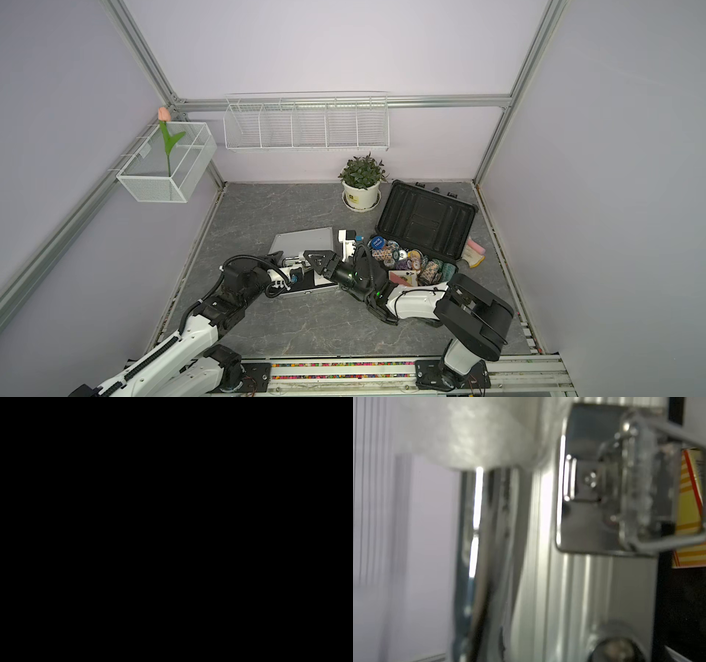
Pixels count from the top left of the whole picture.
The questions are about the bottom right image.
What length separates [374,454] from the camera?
1.616 feet

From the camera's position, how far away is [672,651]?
0.19 m

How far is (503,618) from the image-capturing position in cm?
6.9

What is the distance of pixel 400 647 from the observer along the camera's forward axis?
62.4 cm

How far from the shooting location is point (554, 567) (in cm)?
6.5

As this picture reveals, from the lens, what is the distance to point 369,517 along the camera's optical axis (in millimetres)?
524

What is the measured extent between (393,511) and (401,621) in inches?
8.78

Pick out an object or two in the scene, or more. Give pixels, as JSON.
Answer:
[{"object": "latch", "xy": [613, 480]}, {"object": "yellow striped box", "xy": [697, 524]}]

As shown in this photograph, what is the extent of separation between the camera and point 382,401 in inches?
18.49

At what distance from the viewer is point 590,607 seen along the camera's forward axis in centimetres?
6.4

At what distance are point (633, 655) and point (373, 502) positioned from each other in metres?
0.56

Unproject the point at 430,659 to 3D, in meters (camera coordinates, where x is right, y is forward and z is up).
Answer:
(-0.214, 0.648, -0.266)

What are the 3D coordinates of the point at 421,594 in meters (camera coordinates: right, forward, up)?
(-0.225, 0.605, -0.125)

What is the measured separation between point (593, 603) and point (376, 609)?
2.027ft
